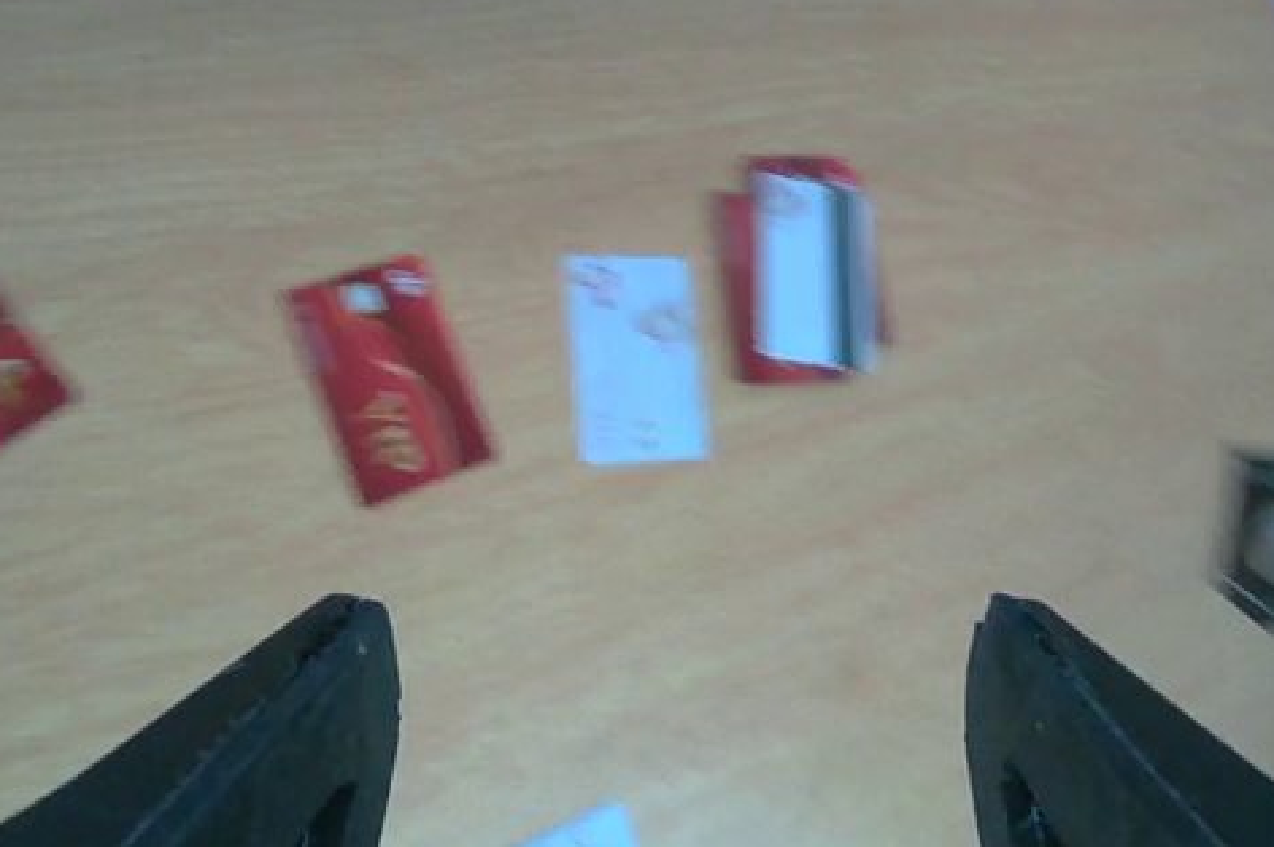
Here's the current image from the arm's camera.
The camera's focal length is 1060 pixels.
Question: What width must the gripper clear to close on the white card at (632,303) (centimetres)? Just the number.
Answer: 5.3

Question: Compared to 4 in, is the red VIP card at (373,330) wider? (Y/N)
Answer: N

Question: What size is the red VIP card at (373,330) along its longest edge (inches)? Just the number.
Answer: 3.2

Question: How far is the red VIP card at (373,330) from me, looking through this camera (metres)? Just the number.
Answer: 0.393

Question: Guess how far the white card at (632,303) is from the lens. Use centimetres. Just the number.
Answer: 43.8

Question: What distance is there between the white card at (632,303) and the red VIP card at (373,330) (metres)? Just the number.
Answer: 0.105

